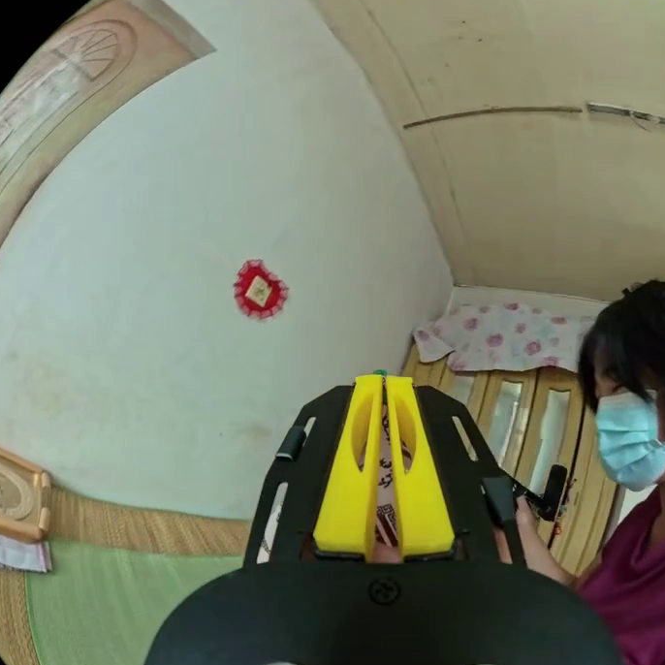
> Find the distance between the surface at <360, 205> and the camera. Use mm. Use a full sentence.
The distance between the lens and the surface at <360, 205> is 1923 millimeters.
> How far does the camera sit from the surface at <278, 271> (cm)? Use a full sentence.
The distance from the camera to the surface at <278, 271> is 154.3 centimeters.
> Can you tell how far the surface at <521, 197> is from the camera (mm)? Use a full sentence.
The camera sees the surface at <521, 197> at a depth of 2038 millimeters.
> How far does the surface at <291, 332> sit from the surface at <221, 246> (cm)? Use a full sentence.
The surface at <291, 332> lies at a distance from the surface at <221, 246> of about 64.4 centimeters.
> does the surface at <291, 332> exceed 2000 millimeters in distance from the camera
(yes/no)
no
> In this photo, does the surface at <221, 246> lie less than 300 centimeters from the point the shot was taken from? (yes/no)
yes
